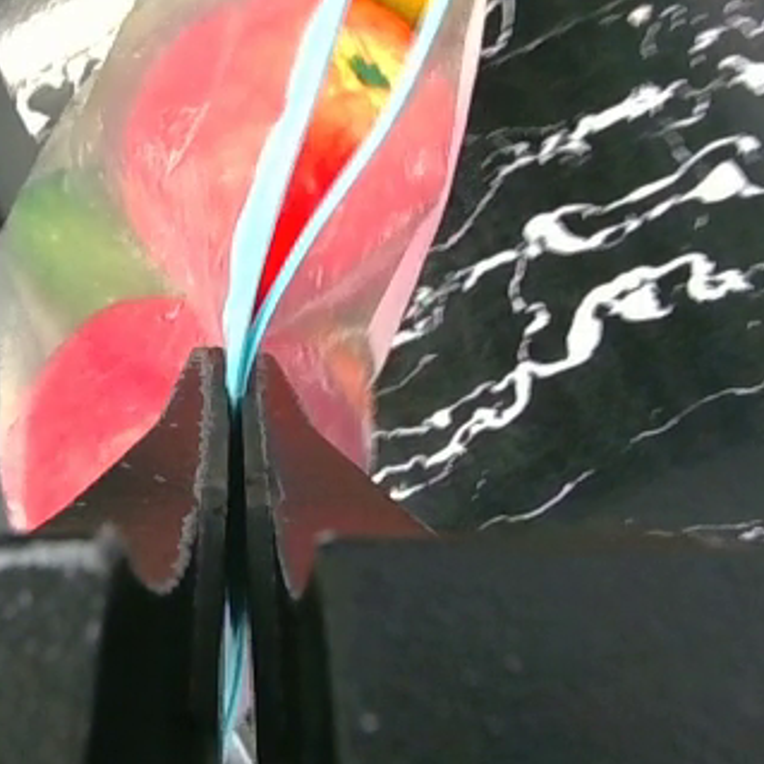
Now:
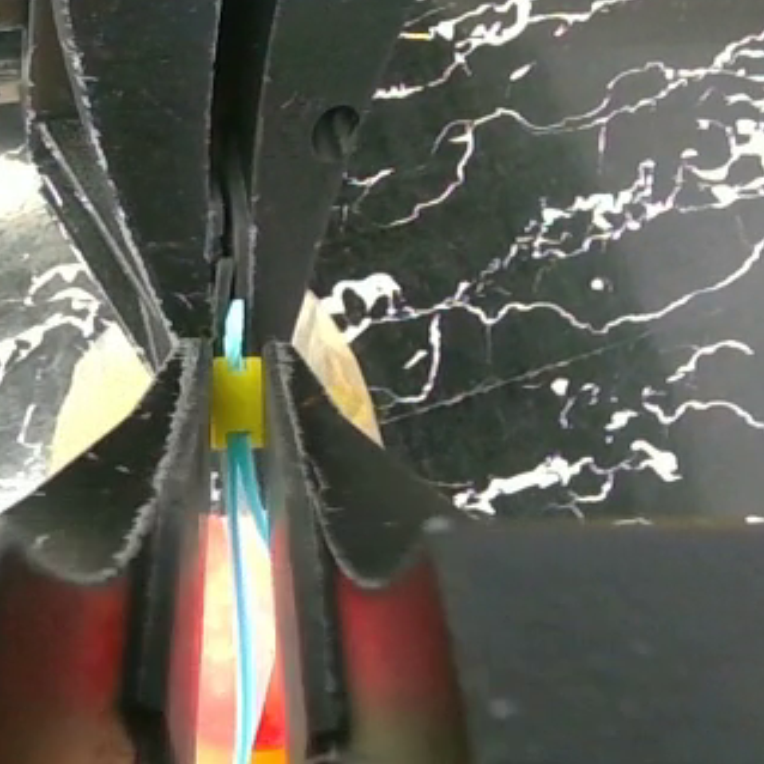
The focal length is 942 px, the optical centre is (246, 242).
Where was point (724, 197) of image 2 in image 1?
out of view
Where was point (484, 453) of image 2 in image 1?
[570, 93]
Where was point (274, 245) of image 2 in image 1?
moved
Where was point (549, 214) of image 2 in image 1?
out of view
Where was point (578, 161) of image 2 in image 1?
out of view
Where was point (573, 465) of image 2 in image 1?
[664, 91]
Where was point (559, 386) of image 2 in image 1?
[640, 14]
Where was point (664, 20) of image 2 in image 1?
out of view
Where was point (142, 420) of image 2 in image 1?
on the gripper
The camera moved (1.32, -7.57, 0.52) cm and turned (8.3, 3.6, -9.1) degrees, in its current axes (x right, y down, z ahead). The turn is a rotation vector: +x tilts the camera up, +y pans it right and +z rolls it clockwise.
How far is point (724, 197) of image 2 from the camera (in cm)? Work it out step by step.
Match in image 1: out of view, so can't triangulate
Estimated depth ≈ 42.5 cm
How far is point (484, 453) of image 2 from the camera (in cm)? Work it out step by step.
Match in image 1: (570, 93)
Lens distortion: small
Corrected for the turn = (570, 93) rotated by (-8.3, -3.6, 9.1) degrees = (511, 279)
Shift in y = 279 − 453 = -174 px
Pixels from centre = 279 − 242 = 37 px
Depth = (focal length × move down − pixels from centre × move ahead) / shift = (942 × (-7.57) − 37 × 0.52) / (-174) = (-7130.94 − 19.24) / (-174) = -7150.18 / (-174) = 41.1 cm
